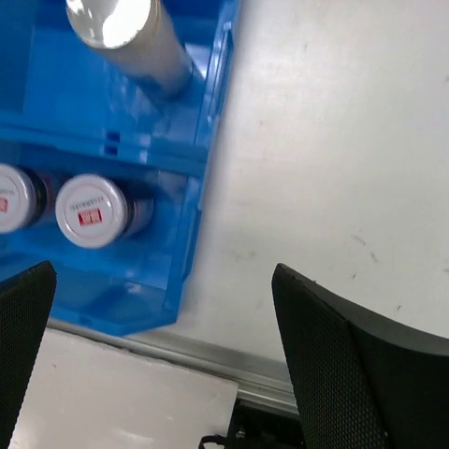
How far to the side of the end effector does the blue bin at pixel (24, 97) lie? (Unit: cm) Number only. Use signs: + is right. -16.7
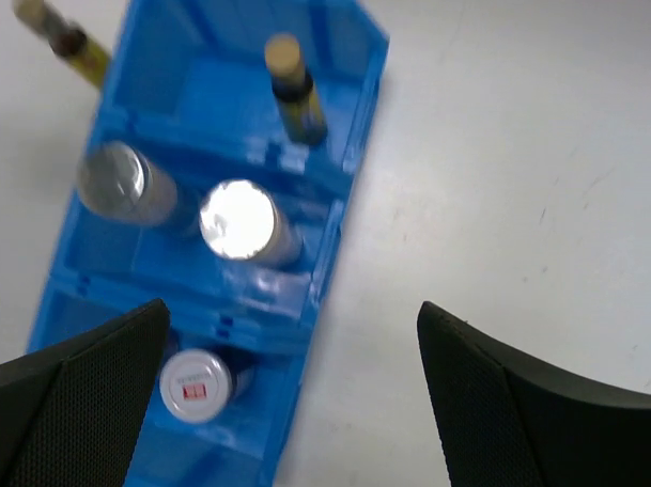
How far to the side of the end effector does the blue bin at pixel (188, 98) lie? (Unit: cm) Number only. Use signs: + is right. -13.6
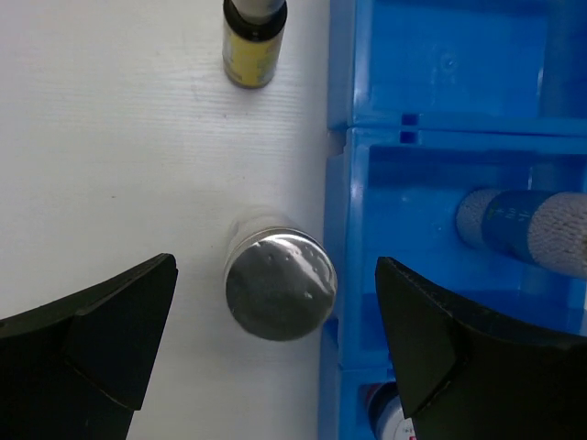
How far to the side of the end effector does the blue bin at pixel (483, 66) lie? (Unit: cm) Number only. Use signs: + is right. 18.8
